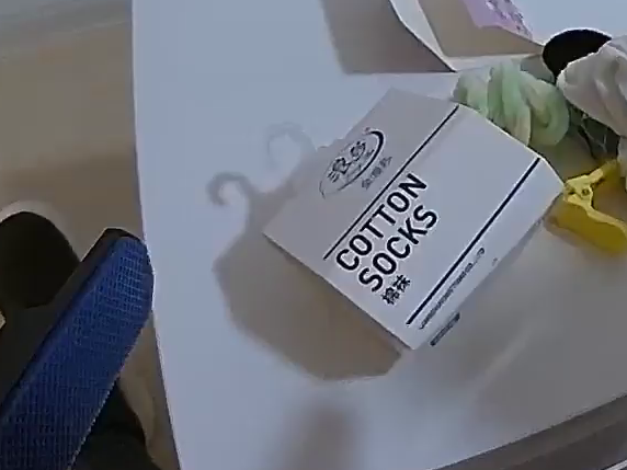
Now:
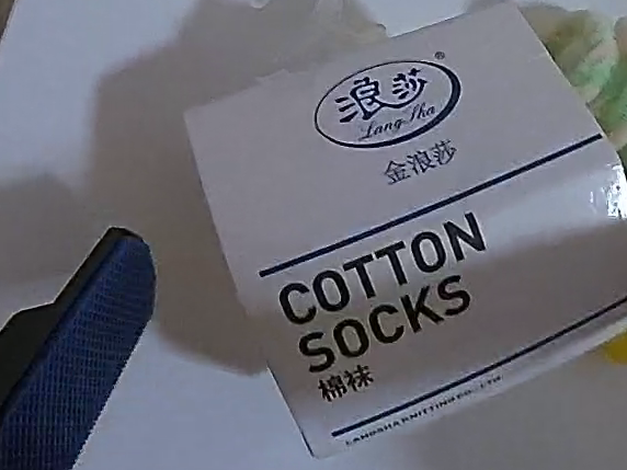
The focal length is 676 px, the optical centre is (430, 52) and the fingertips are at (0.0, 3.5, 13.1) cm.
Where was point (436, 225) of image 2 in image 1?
[395, 189]
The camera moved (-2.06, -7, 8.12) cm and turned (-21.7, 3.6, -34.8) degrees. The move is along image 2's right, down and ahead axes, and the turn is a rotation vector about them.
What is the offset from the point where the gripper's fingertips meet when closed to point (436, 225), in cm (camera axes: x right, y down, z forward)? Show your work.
In image 1: (395, 189)
Lens distortion: small
Corrected for the turn = (395, 189) rotated by (21.7, -3.6, 34.8) degrees = (358, -113)
Disparity in y = -113 - 225 = -338 px
Pixels from centre = -113 - 52 = -165 px
Depth = (focal length × move down - pixels from centre × move ahead) / disparity = (676 × (-7) - (-165) × 8.12) / (-338) = (-4732 - (-1339.8)) / (-338) = -3392.2 / (-338) = 10.0 cm
Right of the camera = (x - centre x) × depth / focal length = (436 - 430) × 10.0 / 676 = 0.1 cm
Down from the camera = (y - centre y) × depth / focal length = (225 - 52) × 10.0 / 676 = 2.6 cm
Offset = (right, down, depth) - fingertips = (0.1, 2.6, 10.0) - (0.0, 3.5, 13.1) = (0.1, -0.9, -3.1) cm
Is that point where the fingertips would close? maybe
